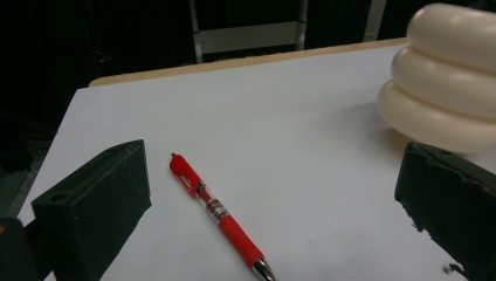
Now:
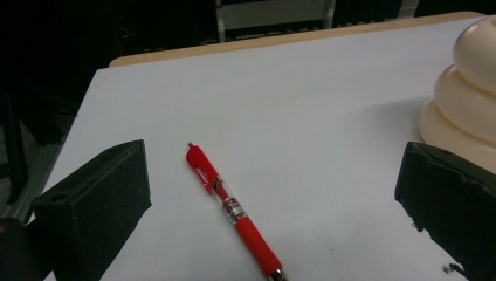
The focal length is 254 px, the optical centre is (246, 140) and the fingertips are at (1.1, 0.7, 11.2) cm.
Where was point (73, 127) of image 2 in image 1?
[53, 143]
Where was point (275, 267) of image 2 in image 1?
[257, 257]
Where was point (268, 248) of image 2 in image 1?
[249, 241]
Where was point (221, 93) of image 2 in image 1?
[201, 107]
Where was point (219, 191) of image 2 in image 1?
[202, 194]
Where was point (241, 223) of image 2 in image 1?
[224, 220]
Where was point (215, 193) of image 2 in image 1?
[199, 197]
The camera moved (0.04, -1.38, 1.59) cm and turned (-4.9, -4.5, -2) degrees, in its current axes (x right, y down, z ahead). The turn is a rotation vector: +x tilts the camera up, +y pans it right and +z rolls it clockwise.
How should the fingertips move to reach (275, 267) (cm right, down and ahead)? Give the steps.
Same point in image 1: (257, 257)
Lens distortion: small
Without the rotation = (257, 257) rotated by (4.9, 4.5, 2) degrees = (273, 233)
Shift in y = 233 − 267 = -34 px
Pixels from centre = 233 − 140 = 93 px
Depth = (focal length × move down − pixels from centre × move ahead) / shift = (254 × (-1.38) − 93 × 1.59) / (-34) = (-350.52 − 147.87) / (-34) = -498.39 / (-34) = 14.7 cm
Right of the camera = (x − centre x) × depth / focal length = (275 − 246) × 14.7 / 254 = 1.7 cm
Down from the camera = (y − centre y) × depth / focal length = (267 − 140) × 14.7 / 254 = 7.3 cm
From the fingertips = (right, down, depth) − fingertips = (1.7, 7.3, 14.7) − (1.1, 0.7, 11.2) = (0.6, 6.6, 3.5) cm
If I closed now, would that point be between the fingertips? no
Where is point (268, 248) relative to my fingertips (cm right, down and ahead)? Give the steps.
Same point in image 1: (249, 241)
Lens distortion: small
Without the rotation = (249, 241) rotated by (4.9, 4.5, 2) degrees = (266, 217)
Shift in y = 217 − 248 = -31 px
Pixels from centre = 217 − 140 = 77 px
Depth = (focal length × move down − pixels from centre × move ahead) / shift = (254 × (-1.38) − 77 × 1.59) / (-31) = (-350.52 − 122.43) / (-31) = -472.95 / (-31) = 15.3 cm
Right of the camera = (x − centre x) × depth / focal length = (268 − 246) × 15.3 / 254 = 1.3 cm
Down from the camera = (y − centre y) × depth / focal length = (248 − 140) × 15.3 / 254 = 6.5 cm
From the fingertips = (right, down, depth) − fingertips = (1.3, 6.5, 15.3) − (1.1, 0.7, 11.2) = (0.2, 5.8, 4.1) cm
If I closed now, would that point be between the fingertips? no
